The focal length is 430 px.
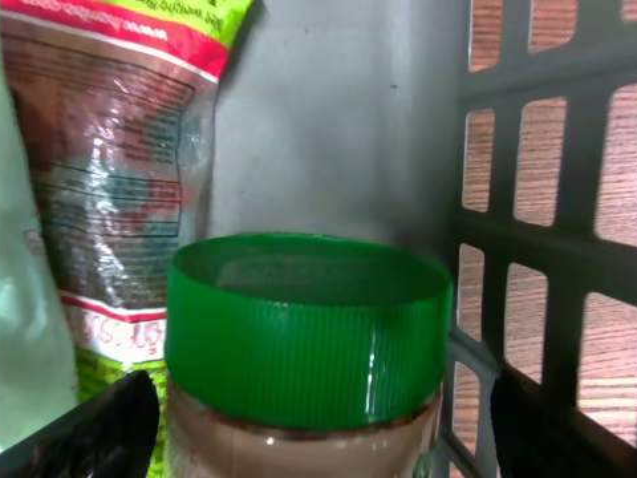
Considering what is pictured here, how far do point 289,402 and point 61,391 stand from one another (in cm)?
6.4

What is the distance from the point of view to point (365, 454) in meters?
0.079

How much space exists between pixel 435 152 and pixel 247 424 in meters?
0.091

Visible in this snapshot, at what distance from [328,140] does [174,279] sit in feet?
0.214

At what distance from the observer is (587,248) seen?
8.0cm

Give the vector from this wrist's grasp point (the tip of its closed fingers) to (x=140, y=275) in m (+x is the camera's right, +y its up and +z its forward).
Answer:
(-0.047, 0.024, 0.018)

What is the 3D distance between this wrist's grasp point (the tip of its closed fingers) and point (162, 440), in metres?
0.056

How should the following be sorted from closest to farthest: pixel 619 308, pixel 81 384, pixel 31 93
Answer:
1. pixel 619 308
2. pixel 31 93
3. pixel 81 384

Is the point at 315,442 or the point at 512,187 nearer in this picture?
the point at 315,442

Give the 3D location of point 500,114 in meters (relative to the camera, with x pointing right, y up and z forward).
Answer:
(0.044, 0.030, 0.103)

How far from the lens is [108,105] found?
0.334 feet

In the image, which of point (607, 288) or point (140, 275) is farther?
point (140, 275)

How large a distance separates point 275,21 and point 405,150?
2.08 inches

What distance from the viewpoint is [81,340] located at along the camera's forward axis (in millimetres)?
114

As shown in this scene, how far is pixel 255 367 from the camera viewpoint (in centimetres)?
7.6

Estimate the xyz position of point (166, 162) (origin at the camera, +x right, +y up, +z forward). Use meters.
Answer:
(-0.040, 0.020, 0.114)

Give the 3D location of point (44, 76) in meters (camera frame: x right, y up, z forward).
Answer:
(-0.062, 0.037, 0.098)

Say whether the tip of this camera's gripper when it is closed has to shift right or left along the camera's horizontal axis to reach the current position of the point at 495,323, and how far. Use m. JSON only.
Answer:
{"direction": "right", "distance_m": 0.045}

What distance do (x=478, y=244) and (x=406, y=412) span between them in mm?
53

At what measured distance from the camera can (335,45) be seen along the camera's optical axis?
0.411 feet

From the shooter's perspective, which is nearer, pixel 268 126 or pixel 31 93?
pixel 31 93

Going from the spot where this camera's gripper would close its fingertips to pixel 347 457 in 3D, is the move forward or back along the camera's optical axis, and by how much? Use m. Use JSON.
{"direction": "back", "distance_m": 0.018}

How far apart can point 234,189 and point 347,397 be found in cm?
7.7

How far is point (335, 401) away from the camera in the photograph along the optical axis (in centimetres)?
7.6

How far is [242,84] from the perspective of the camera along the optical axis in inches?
4.93

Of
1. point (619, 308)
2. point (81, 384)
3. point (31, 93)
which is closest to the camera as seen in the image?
point (619, 308)

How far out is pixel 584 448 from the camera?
6.1 centimetres
